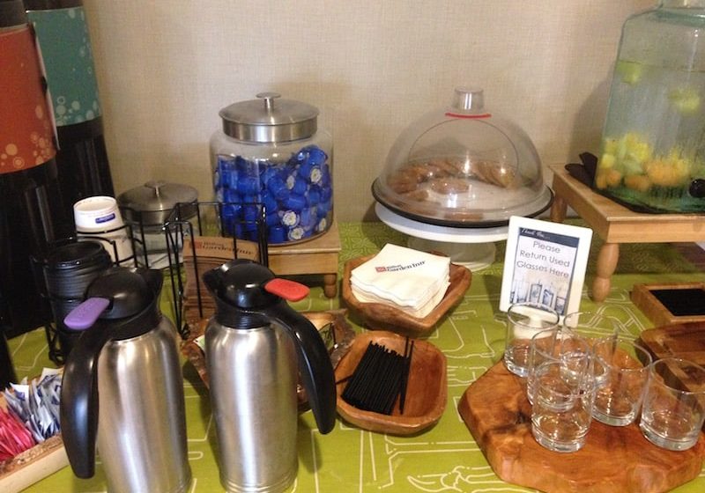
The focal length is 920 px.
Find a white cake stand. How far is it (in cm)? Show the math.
Pixel: (447, 239)
Endpoints: (374, 211), (494, 252)
Size in the image = sqrt((494 - 374)^2 + (252 - 211)^2) = 127 px
True size: about 21.7 cm
Distance from the camera = focal length * true size / size in the image = 920 * 21.7 / 127 = 157.2 cm
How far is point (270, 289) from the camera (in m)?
1.039
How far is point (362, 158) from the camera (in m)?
1.763
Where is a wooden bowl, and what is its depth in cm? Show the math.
Pixel: (396, 314)
Endpoints: (347, 305), (461, 298)
Size in the image = sqrt((461 - 347)^2 + (305 - 298)^2) = 114 px
True size: about 17.2 cm
Distance from the camera = focal length * true size / size in the image = 920 * 17.2 / 114 = 138.8 cm
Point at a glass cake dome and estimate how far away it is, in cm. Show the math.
Pixel: (463, 168)
Endpoints: (384, 168), (541, 168)
Size in the image = 541 - 384 = 157 px
True size: about 27.2 cm
Distance from the camera = focal length * true size / size in the image = 920 * 27.2 / 157 = 159.4 cm
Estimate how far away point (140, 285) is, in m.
1.049
